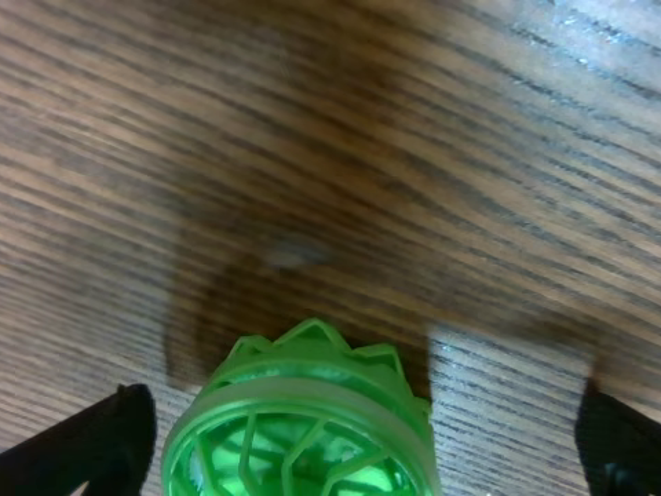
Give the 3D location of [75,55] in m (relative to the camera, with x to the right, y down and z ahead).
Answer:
(-0.045, -0.034, 0.082)

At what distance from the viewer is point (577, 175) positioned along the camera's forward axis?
7.4 centimetres

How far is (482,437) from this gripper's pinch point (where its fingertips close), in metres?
0.028

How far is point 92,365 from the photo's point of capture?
109 millimetres

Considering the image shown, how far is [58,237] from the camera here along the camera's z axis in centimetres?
9.7

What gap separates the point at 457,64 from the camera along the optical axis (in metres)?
0.071

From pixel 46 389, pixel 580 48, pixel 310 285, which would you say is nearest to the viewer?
pixel 580 48

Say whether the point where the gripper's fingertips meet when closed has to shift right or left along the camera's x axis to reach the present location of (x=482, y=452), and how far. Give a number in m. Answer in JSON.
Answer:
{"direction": "right", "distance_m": 0.027}

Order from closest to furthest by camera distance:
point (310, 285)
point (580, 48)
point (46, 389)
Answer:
point (580, 48) < point (310, 285) < point (46, 389)

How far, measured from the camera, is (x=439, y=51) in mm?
71

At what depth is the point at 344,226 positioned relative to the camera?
85 mm

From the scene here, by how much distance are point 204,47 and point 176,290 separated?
48 millimetres

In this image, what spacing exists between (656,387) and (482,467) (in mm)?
41

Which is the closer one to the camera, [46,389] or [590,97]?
[590,97]

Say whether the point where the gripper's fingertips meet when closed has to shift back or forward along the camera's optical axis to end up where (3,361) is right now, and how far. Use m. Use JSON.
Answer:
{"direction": "forward", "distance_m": 0.018}

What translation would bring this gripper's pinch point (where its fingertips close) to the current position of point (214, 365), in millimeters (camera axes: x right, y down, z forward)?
(-33, -8, 8)

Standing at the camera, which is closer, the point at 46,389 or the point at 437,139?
the point at 437,139

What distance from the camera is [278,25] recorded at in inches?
2.91

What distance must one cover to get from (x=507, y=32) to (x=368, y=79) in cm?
2.3

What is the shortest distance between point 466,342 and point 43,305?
93 millimetres

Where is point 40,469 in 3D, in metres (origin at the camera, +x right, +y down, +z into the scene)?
(-0.041, 0.031, 0.067)

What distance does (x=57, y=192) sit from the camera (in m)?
0.093

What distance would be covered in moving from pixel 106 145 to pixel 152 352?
46 mm

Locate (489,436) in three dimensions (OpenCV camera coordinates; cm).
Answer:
(3.6, 4.2, 9.7)

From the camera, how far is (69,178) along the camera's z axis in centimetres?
9.1

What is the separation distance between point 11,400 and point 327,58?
113mm

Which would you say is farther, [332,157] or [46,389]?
[46,389]
